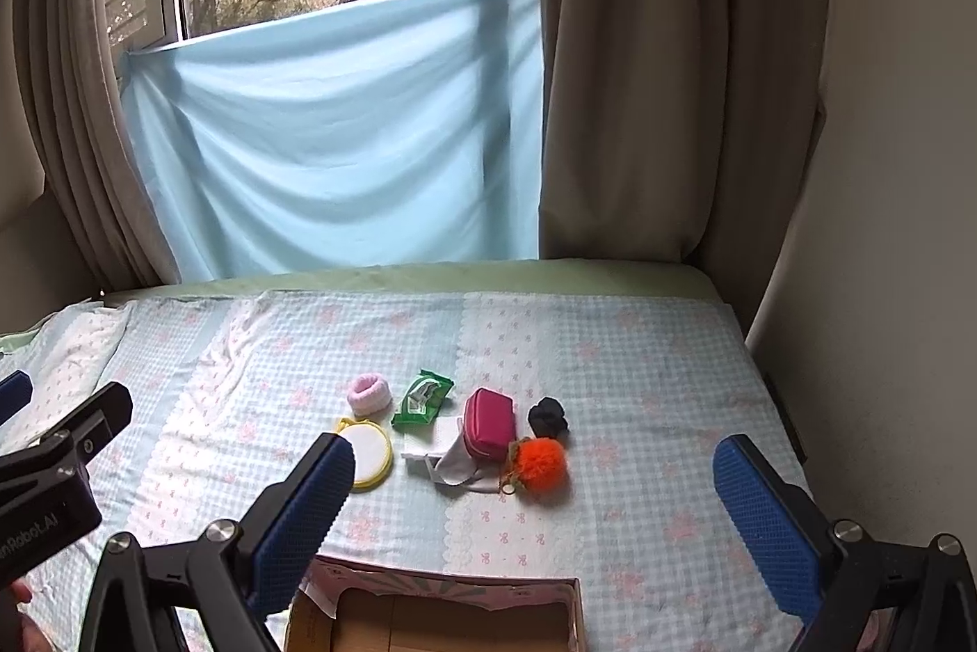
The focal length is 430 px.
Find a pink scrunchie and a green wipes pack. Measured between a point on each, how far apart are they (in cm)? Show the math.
Pink scrunchie: pixel (368, 394), depth ≈ 62.2 cm
Green wipes pack: pixel (423, 399), depth ≈ 63.6 cm
Offset in the image plane ≈ 8.5 cm
Depth offset = 63.6 − 62.2 = 1.4 cm
Total distance = √(offset in the image plane² + depth offset²) = √(8.5² + 1.4²) = 8.6 cm
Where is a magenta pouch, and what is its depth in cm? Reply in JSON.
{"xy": [489, 422], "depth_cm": 58.4}
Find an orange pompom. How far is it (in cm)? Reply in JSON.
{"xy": [541, 463], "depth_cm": 53.2}
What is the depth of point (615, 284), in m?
0.879
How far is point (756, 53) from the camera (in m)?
0.620
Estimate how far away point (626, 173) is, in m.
0.813
